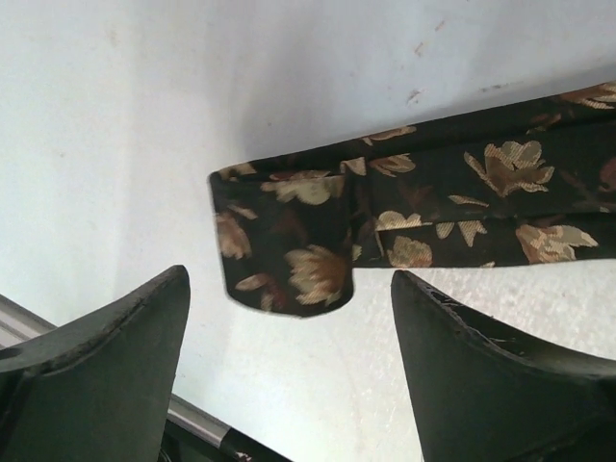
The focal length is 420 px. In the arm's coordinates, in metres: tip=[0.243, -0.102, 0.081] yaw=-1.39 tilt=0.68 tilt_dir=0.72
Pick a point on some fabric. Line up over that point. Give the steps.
Fabric: pixel (547, 180)
Where the gripper would land: (295, 272)
Gap right in the image ≈ 0.086 m
Gap up in the image ≈ 0.032 m
Image right, in the arm's axes = (cos(yaw), sin(yaw)) = (cos(-1.39), sin(-1.39)) = (0.180, -0.984)
Image up, in the arm's axes = (-sin(yaw), cos(yaw)) = (0.984, 0.180)
Move = gap right × image right + gap up × image up = 0.086 × (0.180, -0.984) + 0.032 × (0.984, 0.180) = (0.047, -0.079) m
Target = tip + move = (0.243, -0.102) + (0.047, -0.079) = (0.290, -0.181) m
Distance to move = √(0.047² + (-0.079)²) = 0.092 m
Lined up before the move (within 0.02 m)? 0.092 ≥ 0.02, so no
